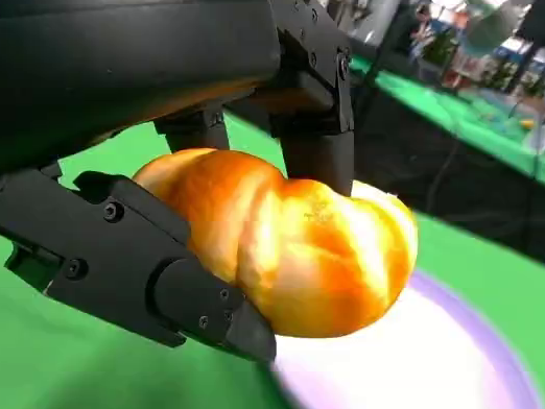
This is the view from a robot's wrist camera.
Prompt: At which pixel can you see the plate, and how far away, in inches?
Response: column 440, row 377, 11.1 inches

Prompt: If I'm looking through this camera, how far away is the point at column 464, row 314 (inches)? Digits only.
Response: 13.1

